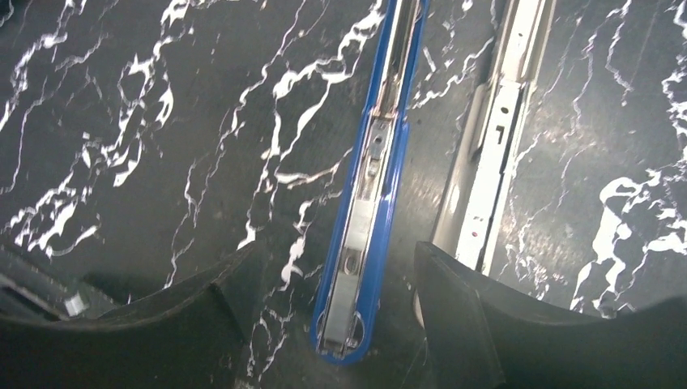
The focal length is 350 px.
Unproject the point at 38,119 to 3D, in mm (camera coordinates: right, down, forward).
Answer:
(-231, -60, 263)

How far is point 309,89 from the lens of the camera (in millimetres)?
236

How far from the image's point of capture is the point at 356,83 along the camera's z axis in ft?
0.764

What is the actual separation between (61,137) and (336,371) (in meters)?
0.259

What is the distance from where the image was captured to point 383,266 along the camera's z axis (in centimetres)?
20.3

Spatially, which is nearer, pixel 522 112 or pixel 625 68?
pixel 522 112

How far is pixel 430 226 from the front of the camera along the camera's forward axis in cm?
21.6

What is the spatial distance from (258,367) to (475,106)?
211 mm

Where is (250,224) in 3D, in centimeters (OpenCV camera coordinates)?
(-6.1, 1.8, 23.1)

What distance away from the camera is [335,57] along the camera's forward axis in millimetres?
237

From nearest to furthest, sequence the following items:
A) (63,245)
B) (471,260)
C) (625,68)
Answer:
(471,260) → (625,68) → (63,245)

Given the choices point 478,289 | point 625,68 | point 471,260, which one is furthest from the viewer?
point 625,68

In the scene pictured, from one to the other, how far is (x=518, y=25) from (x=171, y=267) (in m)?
0.263

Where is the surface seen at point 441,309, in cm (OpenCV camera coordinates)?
(2.9, 3.3, 10.4)

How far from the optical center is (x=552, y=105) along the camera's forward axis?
0.214 meters

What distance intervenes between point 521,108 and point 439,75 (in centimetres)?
5.8

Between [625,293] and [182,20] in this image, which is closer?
[625,293]

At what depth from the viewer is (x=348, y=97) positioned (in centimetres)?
23.2

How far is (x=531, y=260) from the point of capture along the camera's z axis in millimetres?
205

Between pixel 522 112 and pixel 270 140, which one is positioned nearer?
pixel 522 112

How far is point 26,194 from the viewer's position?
0.842 ft

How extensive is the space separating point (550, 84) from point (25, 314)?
1.302 ft

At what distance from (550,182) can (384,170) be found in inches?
4.03
